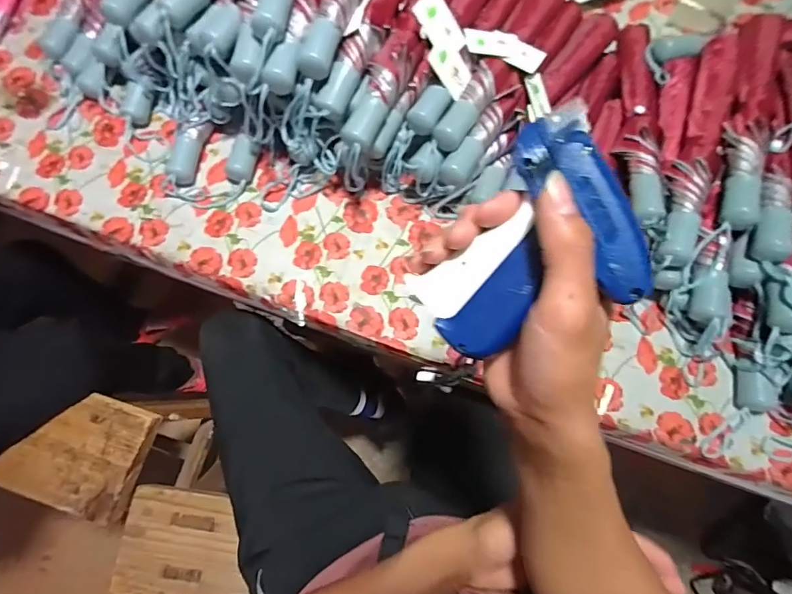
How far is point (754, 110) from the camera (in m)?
0.571
